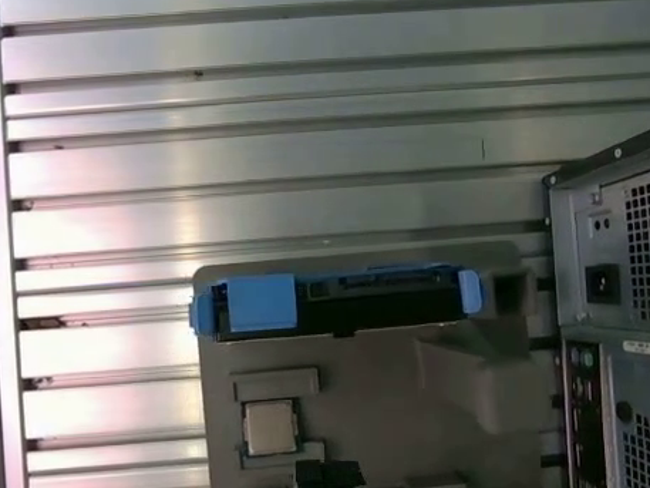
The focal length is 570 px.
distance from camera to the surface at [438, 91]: 40 cm
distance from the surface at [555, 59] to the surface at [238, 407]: 32 cm
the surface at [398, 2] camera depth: 40 cm
